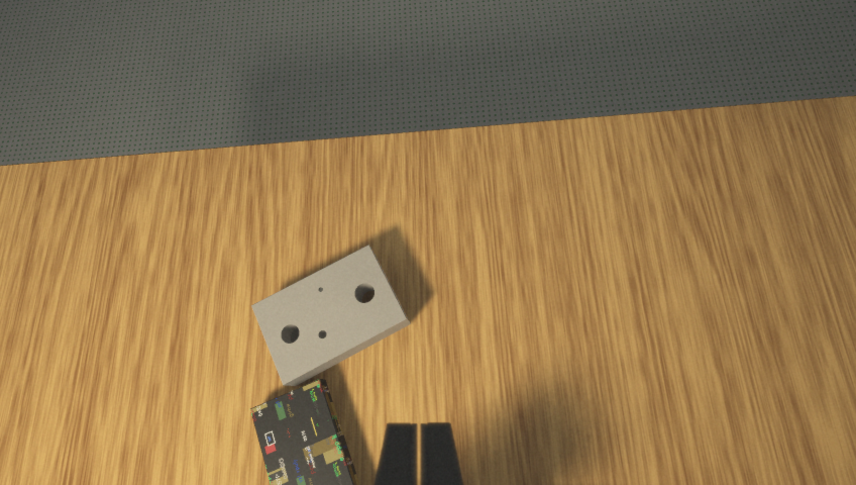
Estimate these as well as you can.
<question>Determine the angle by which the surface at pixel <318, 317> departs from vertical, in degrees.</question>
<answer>90</answer>
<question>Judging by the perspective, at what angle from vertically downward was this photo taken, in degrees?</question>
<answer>19</answer>
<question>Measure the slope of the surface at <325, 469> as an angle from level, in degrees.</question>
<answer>0</answer>
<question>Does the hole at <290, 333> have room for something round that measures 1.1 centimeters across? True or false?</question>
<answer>True.</answer>
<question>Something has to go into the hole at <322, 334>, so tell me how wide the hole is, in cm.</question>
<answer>0.7</answer>
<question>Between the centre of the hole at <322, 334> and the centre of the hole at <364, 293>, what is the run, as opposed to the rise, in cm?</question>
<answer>5.0</answer>
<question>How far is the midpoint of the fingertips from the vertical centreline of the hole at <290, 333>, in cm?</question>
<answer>15.1</answer>
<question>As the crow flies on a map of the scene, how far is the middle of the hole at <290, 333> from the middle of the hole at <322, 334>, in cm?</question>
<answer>2.8</answer>
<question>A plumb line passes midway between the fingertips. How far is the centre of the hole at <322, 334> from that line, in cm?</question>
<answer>12.6</answer>
